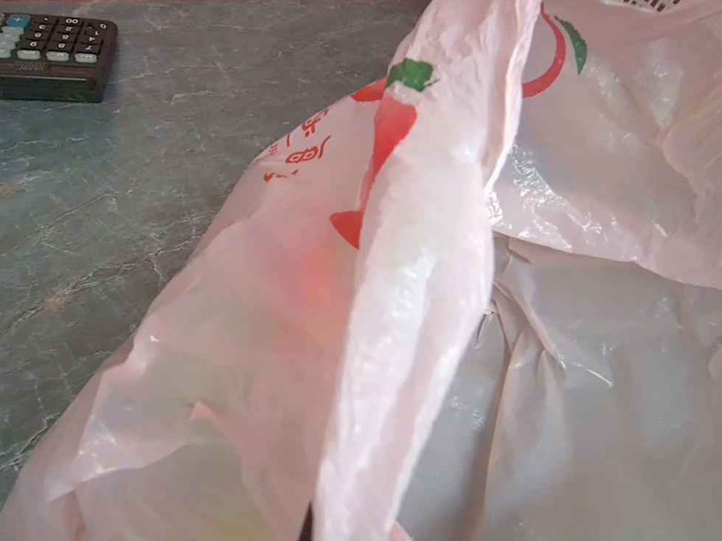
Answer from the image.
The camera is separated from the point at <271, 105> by 0.454 m.
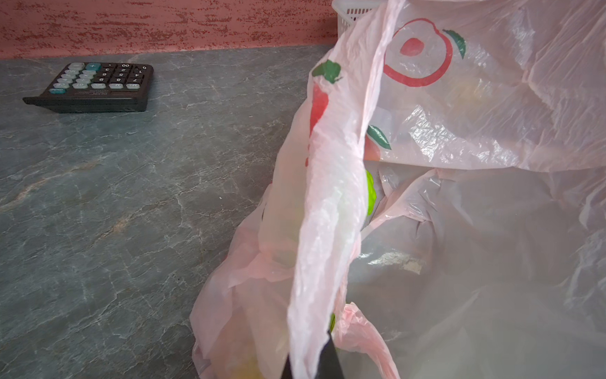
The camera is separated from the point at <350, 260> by 0.088 m.
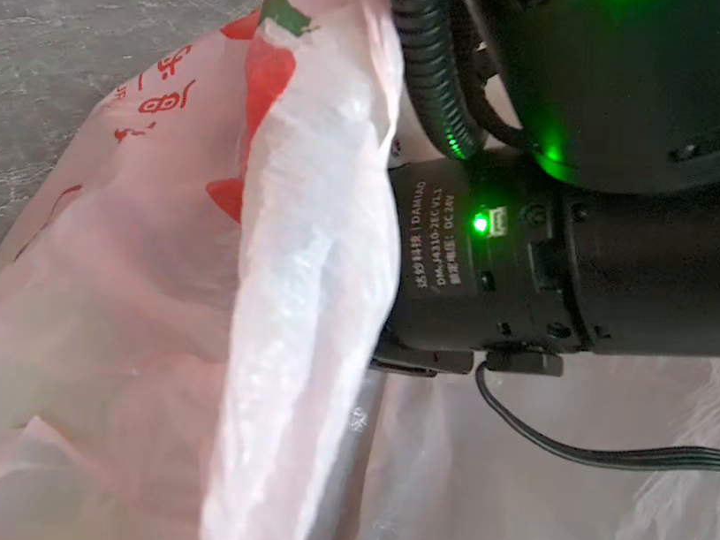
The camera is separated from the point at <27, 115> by 0.344 m.
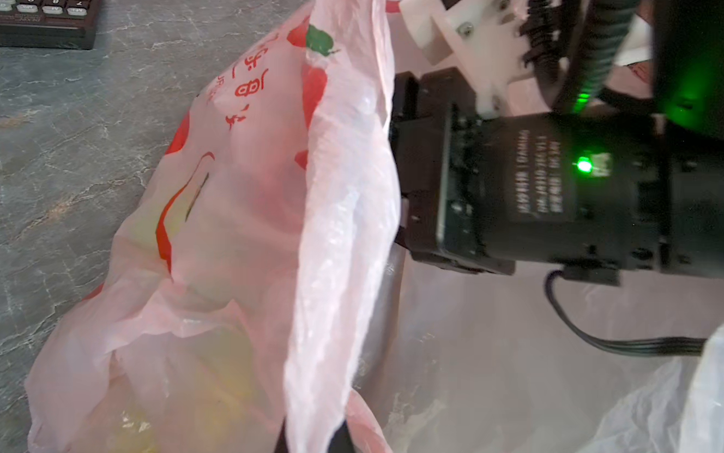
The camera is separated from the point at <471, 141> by 0.143 m.
